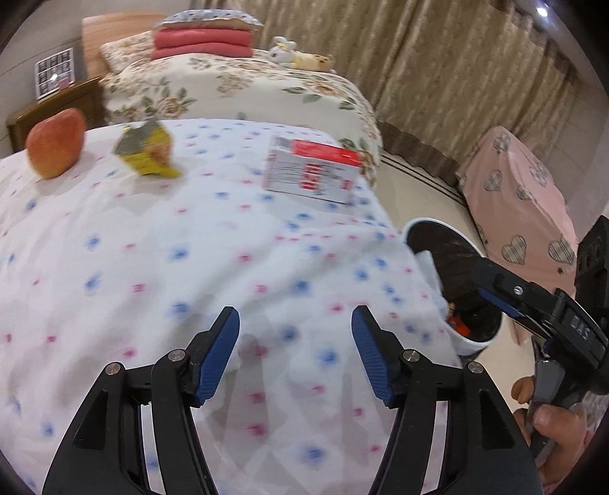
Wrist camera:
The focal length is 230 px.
Please give distance of the surface at (x=206, y=302) from the surface at (x=302, y=346). (in centimetres) Format: JSON Answer: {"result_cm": 6.3}
How far apart are the surface at (x=271, y=392) and the surface at (x=166, y=311) in real space, point to point? (in centimetres) Format: JSON Answer: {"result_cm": 7.6}
How long would a straight line from the surface at (x=370, y=112) to the surface at (x=427, y=95) be? (in centimetres) Format: JSON Answer: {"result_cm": 105.1}
how far away is the surface at (x=302, y=346) from the camera in this shot
(in centimetres) Format: JSON Answer: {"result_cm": 13.1}
How far does the camera sit from the surface at (x=427, y=95)? (in centimetres) Format: JSON Answer: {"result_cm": 134.6}
Depth of the surface at (x=271, y=392) from the viewer? (in centimetres) Format: JSON Answer: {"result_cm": 10.8}
